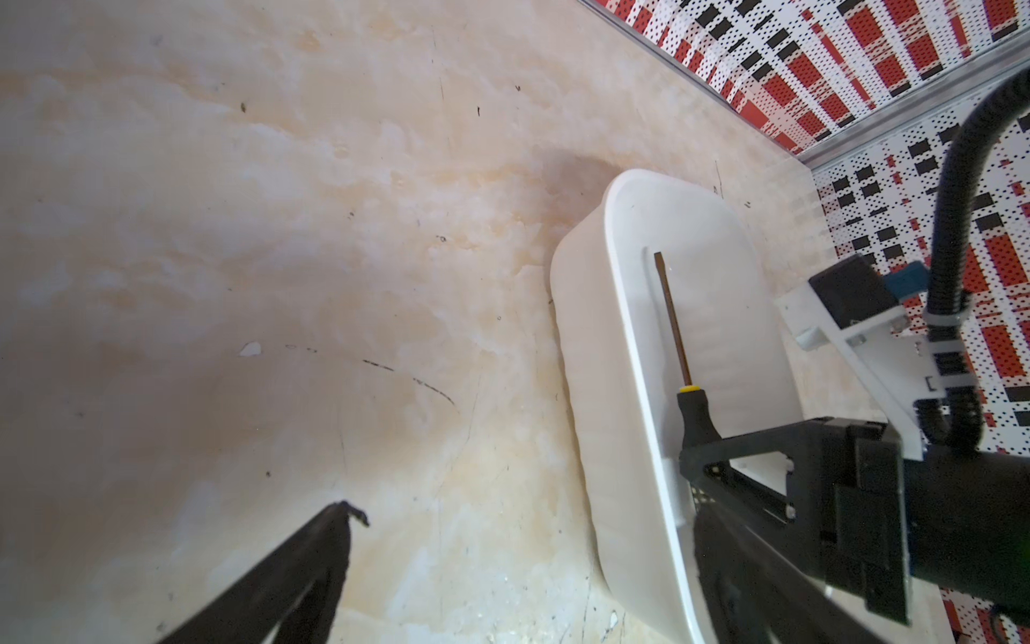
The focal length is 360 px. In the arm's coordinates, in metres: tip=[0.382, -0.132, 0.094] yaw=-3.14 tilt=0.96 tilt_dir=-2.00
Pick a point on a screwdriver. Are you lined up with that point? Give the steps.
Screwdriver: at (699, 430)
Going straight down, the gripper lands at: (417, 504)
Error right in the image ≈ 0.163 m
Error up in the image ≈ 0.035 m
Image right, in the arm's axes = (cos(yaw), sin(yaw)) = (cos(-3.14), sin(-3.14)) = (-1.000, -0.002)
Image up, in the arm's axes = (-sin(yaw), cos(yaw)) = (0.002, -1.000)
Move = error right * image right + error up * image up = 0.163 * (-1.000, -0.002) + 0.035 * (0.002, -1.000) = (-0.163, -0.035) m
New position = tip + move = (0.382, -0.132) + (-0.163, -0.035) = (0.219, -0.167) m
Distance to move = sqrt((-0.163)^2 + (-0.035)^2) = 0.167 m
Lined up (within 0.02 m)? 0.167 >= 0.02, so no
